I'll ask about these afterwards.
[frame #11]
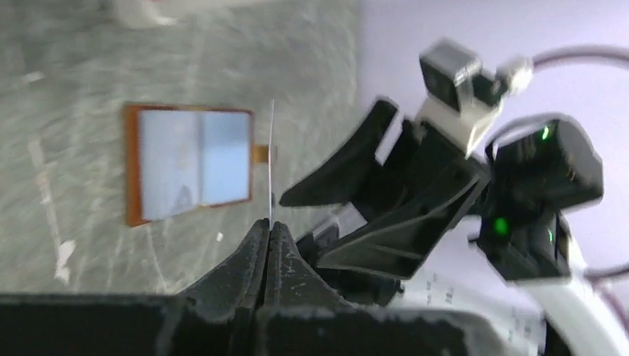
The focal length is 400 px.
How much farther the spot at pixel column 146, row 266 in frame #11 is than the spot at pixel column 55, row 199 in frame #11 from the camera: 8 centimetres.
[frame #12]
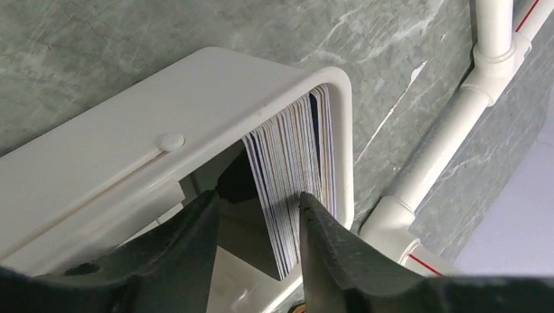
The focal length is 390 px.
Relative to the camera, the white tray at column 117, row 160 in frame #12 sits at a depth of 11 centimetres.
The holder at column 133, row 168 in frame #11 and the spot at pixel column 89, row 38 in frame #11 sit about 11 centimetres from each other.
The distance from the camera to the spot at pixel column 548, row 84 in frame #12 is 64 centimetres.
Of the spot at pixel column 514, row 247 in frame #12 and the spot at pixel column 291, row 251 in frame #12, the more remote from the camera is the spot at pixel column 514, row 247 in frame #12.
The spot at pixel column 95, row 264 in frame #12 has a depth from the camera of 8 centimetres.
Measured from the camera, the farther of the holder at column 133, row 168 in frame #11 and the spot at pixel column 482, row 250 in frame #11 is the spot at pixel column 482, row 250 in frame #11.
